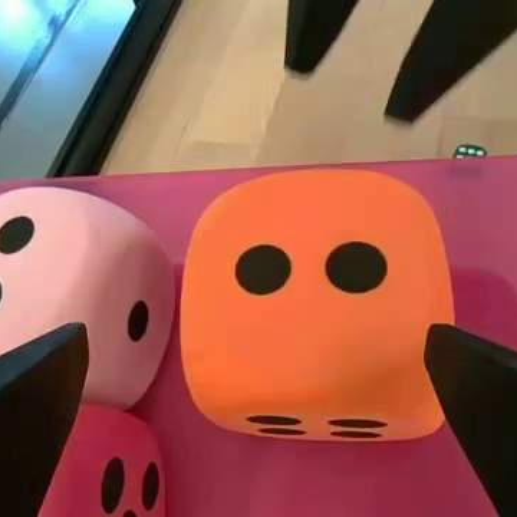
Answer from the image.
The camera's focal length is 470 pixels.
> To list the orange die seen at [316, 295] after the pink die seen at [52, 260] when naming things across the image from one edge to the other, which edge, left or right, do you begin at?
Left
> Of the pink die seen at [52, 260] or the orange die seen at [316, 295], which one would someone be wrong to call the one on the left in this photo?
The orange die
